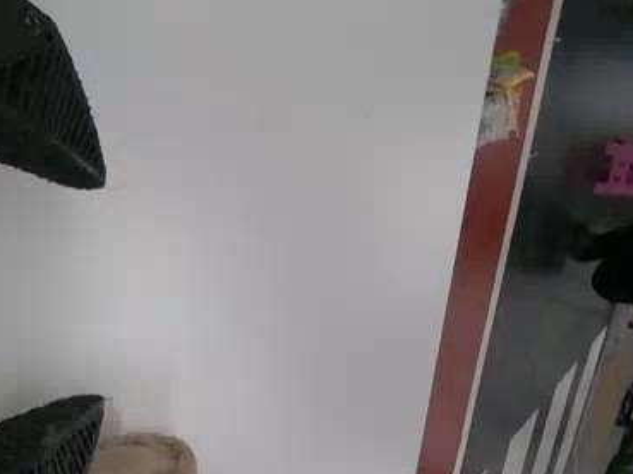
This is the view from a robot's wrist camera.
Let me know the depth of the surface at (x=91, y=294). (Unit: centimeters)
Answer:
29 cm
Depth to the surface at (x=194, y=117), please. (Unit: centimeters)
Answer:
31 cm
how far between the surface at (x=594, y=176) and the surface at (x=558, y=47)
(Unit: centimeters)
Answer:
148 cm
